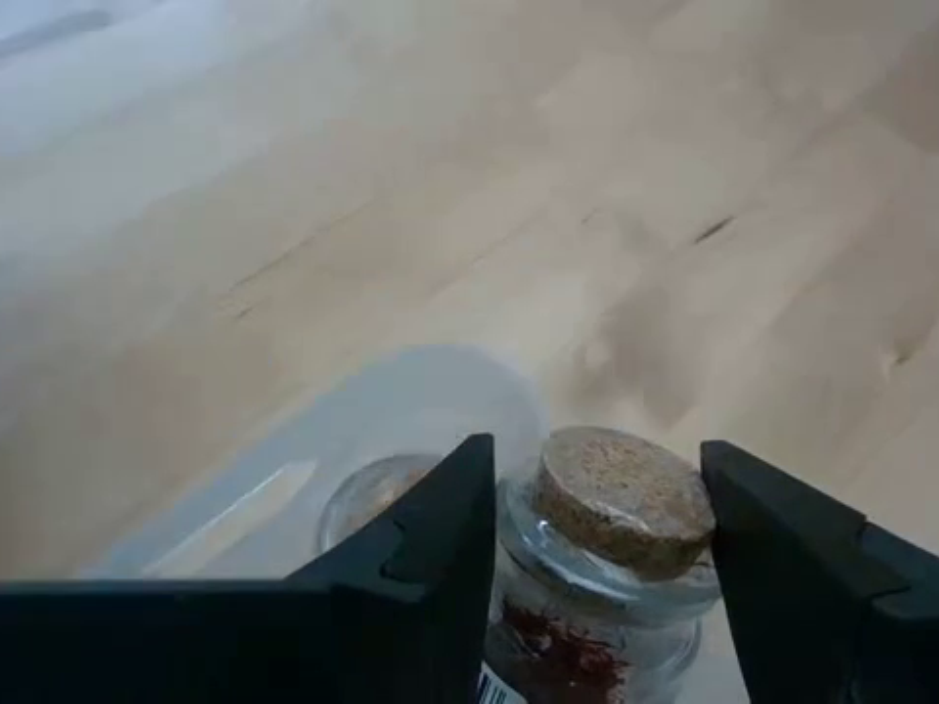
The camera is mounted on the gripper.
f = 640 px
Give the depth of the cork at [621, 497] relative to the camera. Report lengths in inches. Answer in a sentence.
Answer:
The z-distance from the camera to the cork at [621, 497] is 3.5 in.
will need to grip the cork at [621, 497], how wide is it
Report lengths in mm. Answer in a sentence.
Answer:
The breadth of the cork at [621, 497] is about 26 mm.
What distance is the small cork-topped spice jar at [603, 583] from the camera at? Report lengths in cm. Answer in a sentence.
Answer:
From where the picture was taken, the small cork-topped spice jar at [603, 583] is about 8.6 cm away.
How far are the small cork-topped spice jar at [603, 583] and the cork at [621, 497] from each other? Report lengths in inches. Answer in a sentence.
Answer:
The vector from the small cork-topped spice jar at [603, 583] to the cork at [621, 497] has a length of 0.5 in.
